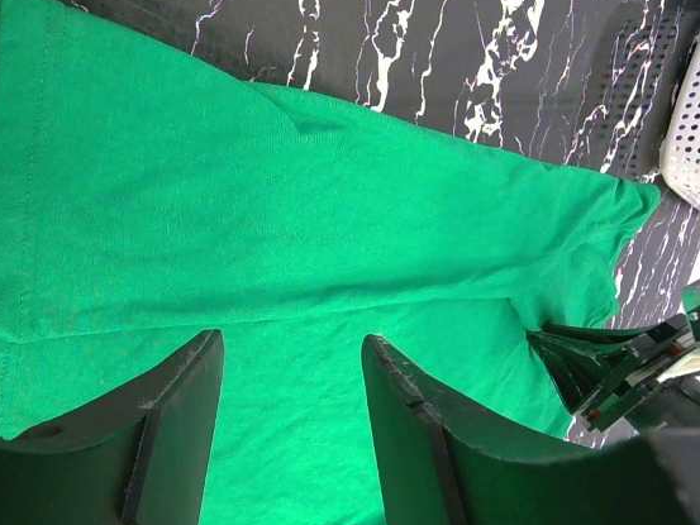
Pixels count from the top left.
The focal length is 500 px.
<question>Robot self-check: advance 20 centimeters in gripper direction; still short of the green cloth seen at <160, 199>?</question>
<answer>No.</answer>
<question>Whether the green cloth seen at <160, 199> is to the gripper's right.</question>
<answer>No.</answer>
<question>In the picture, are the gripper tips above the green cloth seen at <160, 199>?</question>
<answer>No.</answer>
